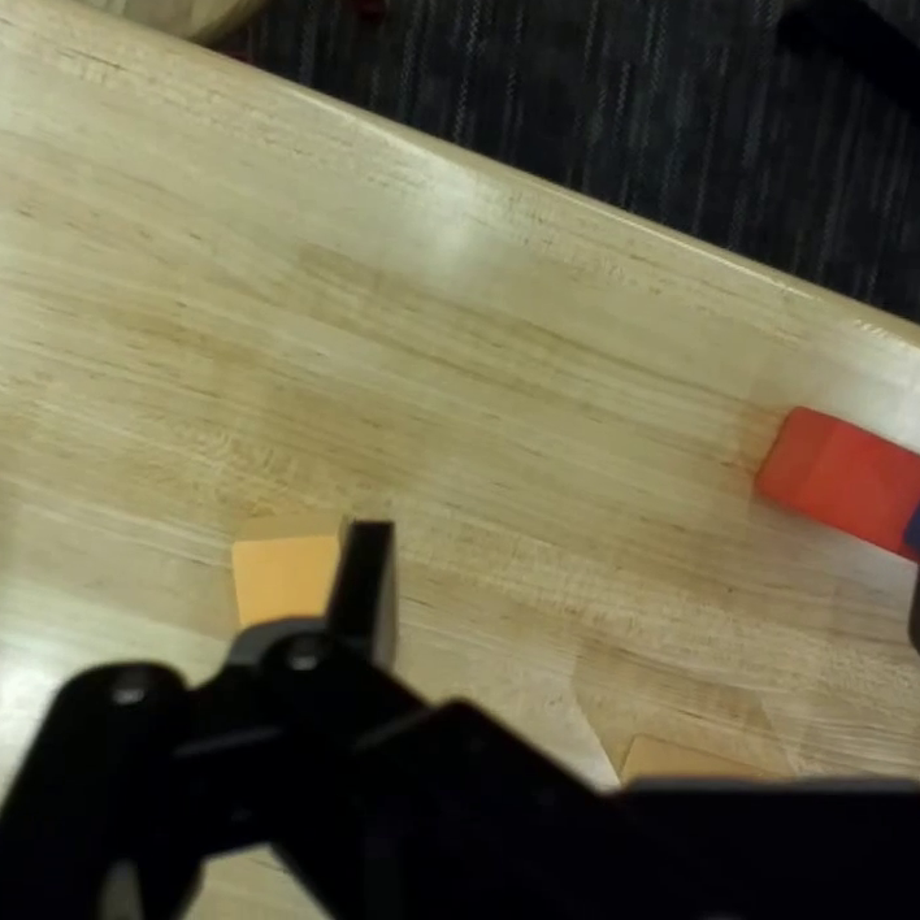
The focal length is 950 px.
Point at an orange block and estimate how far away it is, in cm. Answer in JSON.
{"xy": [836, 473], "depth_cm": 34.6}
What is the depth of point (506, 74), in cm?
129.9
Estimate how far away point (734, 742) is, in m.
0.408
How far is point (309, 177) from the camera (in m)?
0.355
